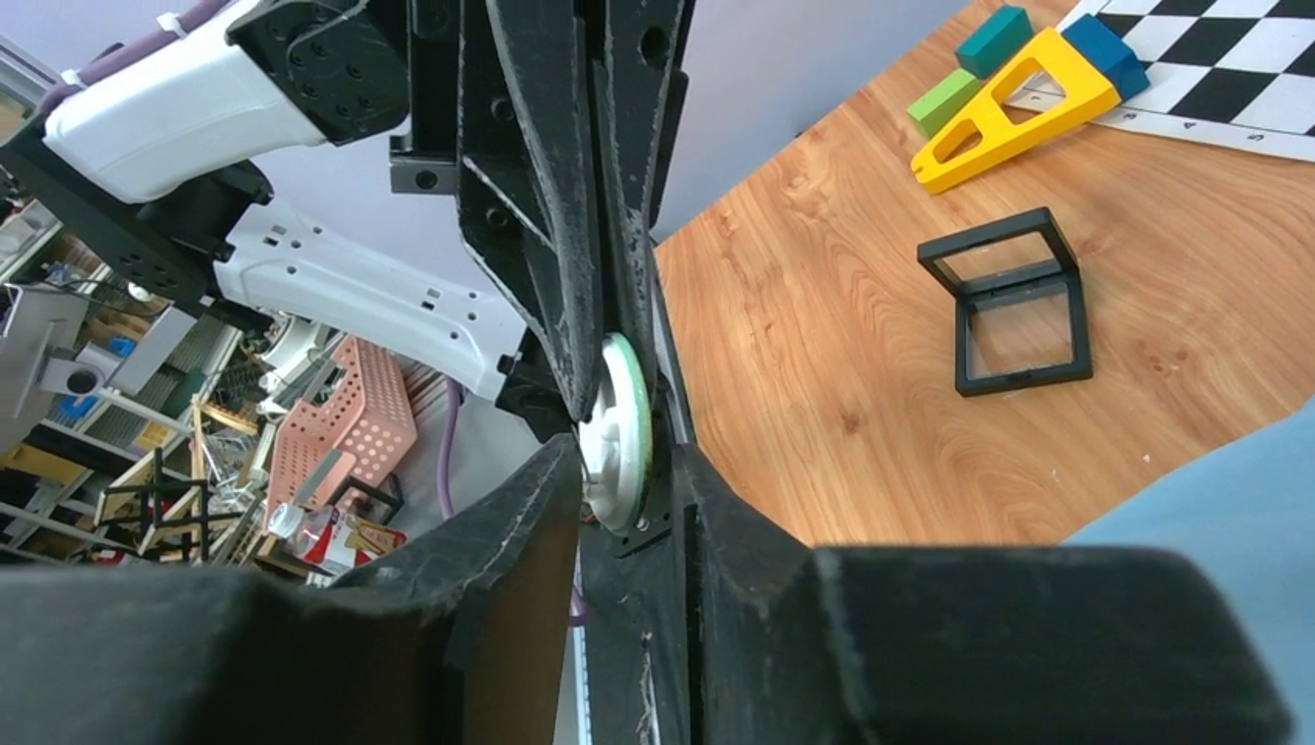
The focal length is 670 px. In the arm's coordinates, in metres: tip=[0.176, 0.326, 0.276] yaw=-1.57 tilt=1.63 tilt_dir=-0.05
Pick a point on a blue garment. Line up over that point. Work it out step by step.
Blue garment: pixel (1225, 511)
Going straight down, the gripper lands at: (624, 449)
Error right in the image ≈ 0.118 m
Error up in the image ≈ 0.051 m (as if seen from straight overhead; perspective puts the point's pixel below the landing spot)
Image right, in the arm's axes = (cos(yaw), sin(yaw)) = (cos(-1.57), sin(-1.57)) = (0.001, -1.000)
Image up, in the arm's axes = (-sin(yaw), cos(yaw)) = (1.000, 0.001)
Move = error right × image right + error up × image up = 0.118 × (0.001, -1.000) + 0.051 × (1.000, 0.001) = (0.051, -0.118) m
New position = tip + move = (0.176, 0.326) + (0.051, -0.118) = (0.227, 0.208) m
Length of the move = √(0.051² + (-0.118)²) = 0.129 m
Lined up before the move (within 0.02 m)? 0.129 ≥ 0.02, so no
